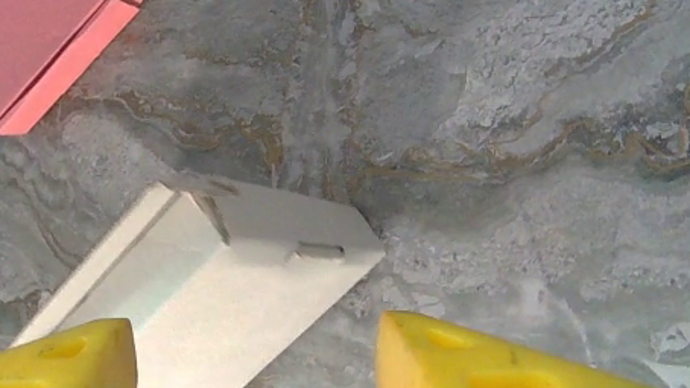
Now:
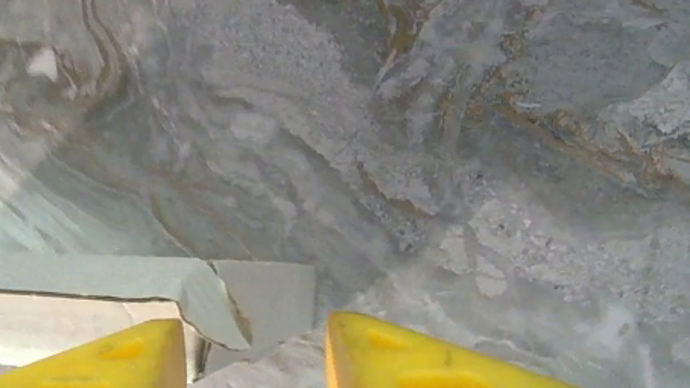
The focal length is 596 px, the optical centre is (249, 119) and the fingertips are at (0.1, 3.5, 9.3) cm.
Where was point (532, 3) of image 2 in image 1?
[346, 75]
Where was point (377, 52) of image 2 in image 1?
[262, 172]
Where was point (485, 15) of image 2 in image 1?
[319, 103]
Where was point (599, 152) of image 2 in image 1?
[452, 167]
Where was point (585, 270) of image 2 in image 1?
[491, 263]
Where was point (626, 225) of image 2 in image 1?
[500, 213]
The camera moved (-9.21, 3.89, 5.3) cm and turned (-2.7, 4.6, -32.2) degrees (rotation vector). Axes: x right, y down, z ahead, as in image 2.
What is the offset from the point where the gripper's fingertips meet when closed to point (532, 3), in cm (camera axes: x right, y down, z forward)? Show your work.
Same point in image 1: (346, 75)
Lens distortion: small
With the camera's turn undone = (346, 75) rotated by (2.7, -4.6, 32.2) degrees = (316, 94)
Shift in x = 316 − 532 = -216 px
Pixels from centre = 316 − 249 = 67 px
Depth = (focal length × move right − pixels from centre × move ahead) ÷ shift = (596 × (-9.21) − 67 × 5.3) ÷ (-216) = (-5489.16 − 355.1) ÷ (-216) = -5844.26 ÷ (-216) = 27.1 cm
Right of the camera = (x − centre x) × depth ÷ focal length = (532 − 249) × 27.1 ÷ 596 = 12.9 cm
Down from the camera = (y − centre y) × depth ÷ focal length = (3 − 119) × 27.1 ÷ 596 = -5.3 cm
From the fingertips = (right, down, depth) − fingertips = (12.9, -5.3, 27.1) − (0.1, 3.5, 9.3) = (12.8, -8.8, 17.8) cm
If I closed now, would that point be between the fingertips? no
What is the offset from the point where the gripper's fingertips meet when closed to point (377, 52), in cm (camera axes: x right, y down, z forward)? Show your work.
Same point in image 1: (262, 172)
Lens distortion: small
With the camera's turn undone = (262, 172) rotated by (2.7, -4.6, 32.2) degrees = (194, 131)
Shift in x = 194 − 377 = -183 px
Pixels from centre = 194 − 249 = -55 px
Depth = (focal length × move right − pixels from centre × move ahead) ÷ shift = (596 × (-9.21) − (-55) × 5.3) ÷ (-183) = (-5489.16 − (-291.5)) ÷ (-183) = -5197.66 ÷ (-183) = 28.4 cm
Right of the camera = (x − centre x) × depth ÷ focal length = (377 − 249) × 28.4 ÷ 596 = 6.1 cm
Down from the camera = (y − centre y) × depth ÷ focal length = (52 − 119) × 28.4 ÷ 596 = -3.2 cm
From the fingertips = (right, down, depth) − fingertips = (6.1, -3.2, 28.4) − (0.1, 3.5, 9.3) = (6.0, -6.7, 19.1) cm
If I closed now, would that point be between the fingertips? no
